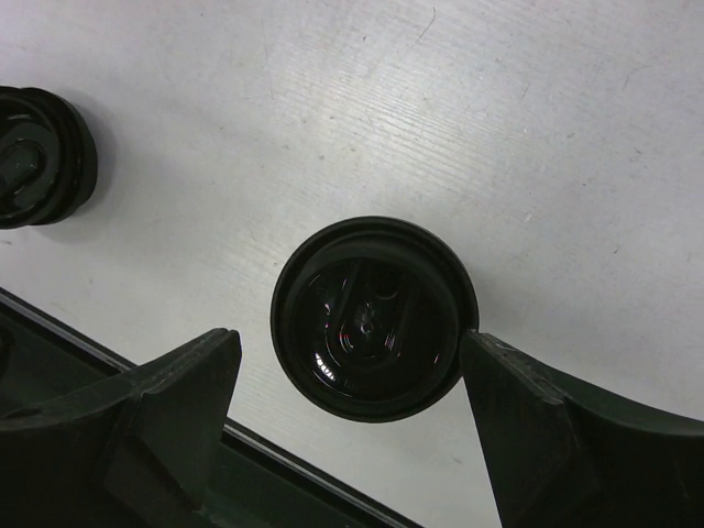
Q1. Does the extended centerline of the gripper come within 4.4 centimetres of the black lid located at (375, 303)?
A1. Yes.

